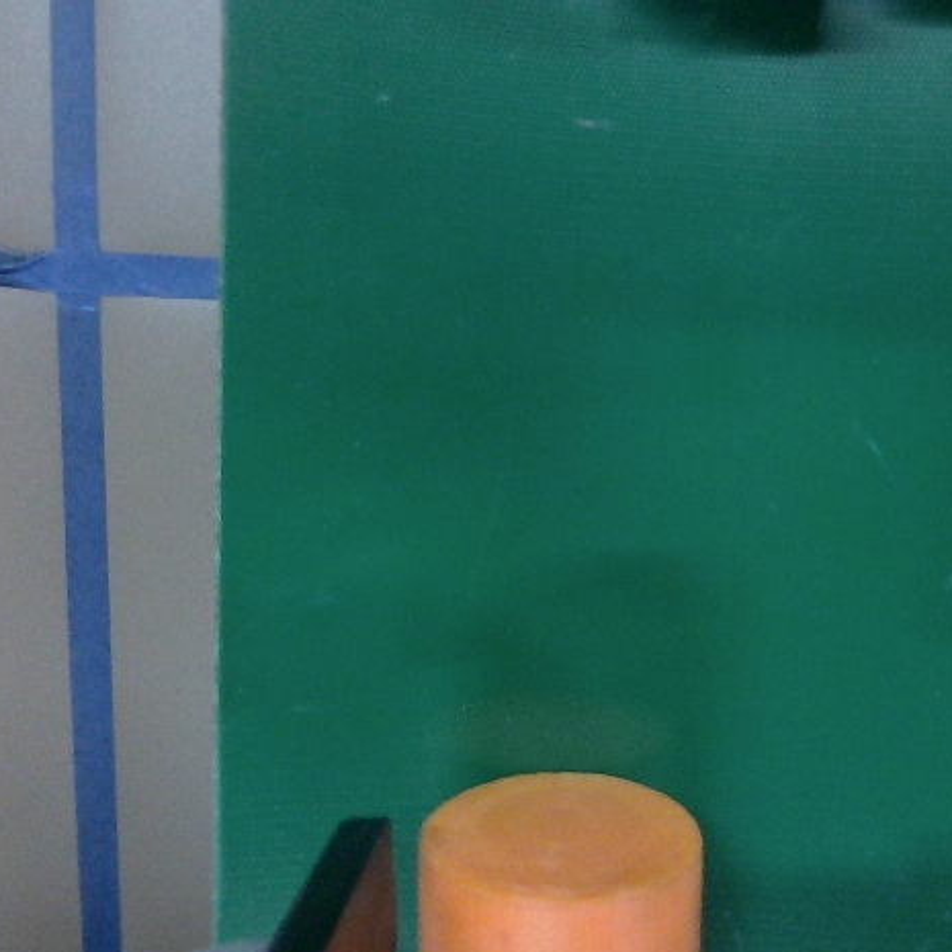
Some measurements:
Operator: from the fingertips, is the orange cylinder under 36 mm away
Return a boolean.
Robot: True
